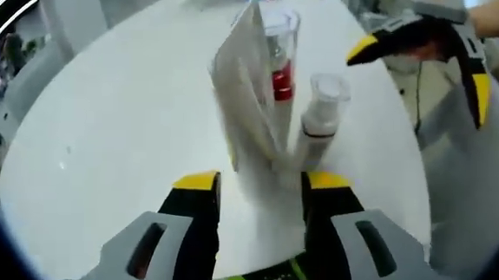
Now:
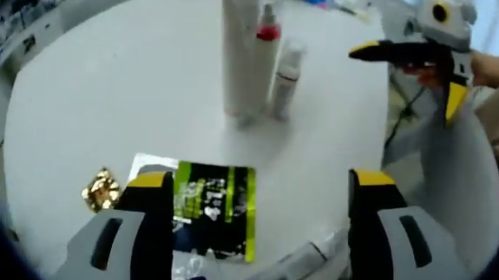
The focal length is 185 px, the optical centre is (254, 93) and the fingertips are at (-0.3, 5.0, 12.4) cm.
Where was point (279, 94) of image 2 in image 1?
[310, 154]
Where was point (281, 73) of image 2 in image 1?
[311, 131]
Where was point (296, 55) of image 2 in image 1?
[331, 105]
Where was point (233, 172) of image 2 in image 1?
[296, 263]
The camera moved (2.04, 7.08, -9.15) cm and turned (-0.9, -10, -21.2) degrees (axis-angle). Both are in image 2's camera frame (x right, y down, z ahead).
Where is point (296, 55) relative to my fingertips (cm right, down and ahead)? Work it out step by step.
Same point in image 1: (331, 105)
Lens distortion: small
Without the rotation = (331, 105) rotated by (0.9, 10, 21.2) degrees = (361, 139)
Shift in y = 139 − 55 = 84 px
Pixels from centre = 139 − 93 = 46 px
Depth = (focal length × move down − pixels from centre × move ahead) / shift = (185 × 7.08 − 46 × (-9.15)) / 84 = (1309.8 − (-420.9)) / 84 = 1730.7 / 84 = 20.6 cm
Right of the camera ≈ 4.8 cm
Down from the camera ≈ -4.4 cm
Offset = (right, down, depth) − fingertips = (4.8, -4.4, 20.6) − (-0.3, 5.0, 12.4) = (5.1, -9.4, 8.2) cm
Between the fingers? no
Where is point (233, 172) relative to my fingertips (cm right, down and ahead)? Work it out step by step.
Same point in image 1: (296, 263)
Lens distortion: too large to triangulate
Estimated depth ≈ 20.7 cm
Right of the camera ≈ -2.5 cm
Down from the camera ≈ 9.5 cm
Offset = (right, down, depth) − fingertips = (-2.5, 9.5, 20.7) − (-0.3, 5.0, 12.4) = (-2.2, 4.5, 8.3) cm
Between the fingers? no
